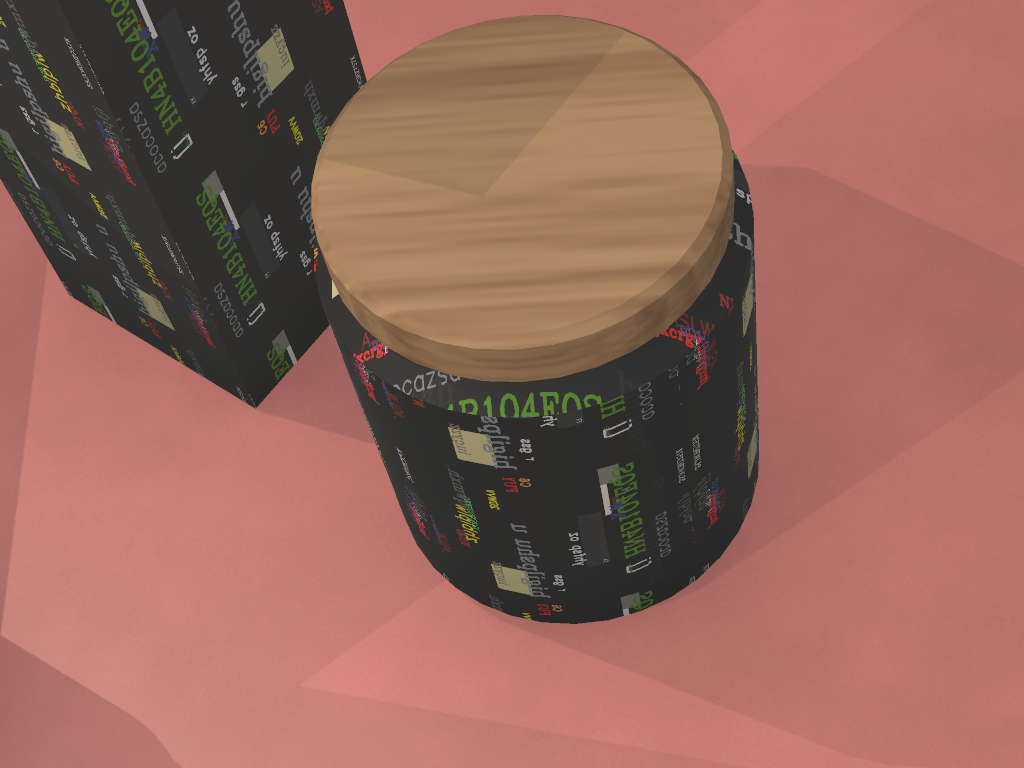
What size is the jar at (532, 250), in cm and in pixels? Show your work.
True size ≈ 13.9 cm
Edge pixels: (526, 15), (544, 622)
Size in the image = sqrt((544 - 526)^2 + (622 - 15)^2) = 607 px
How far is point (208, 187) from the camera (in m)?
0.399
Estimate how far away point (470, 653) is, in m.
0.416
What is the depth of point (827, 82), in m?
0.494
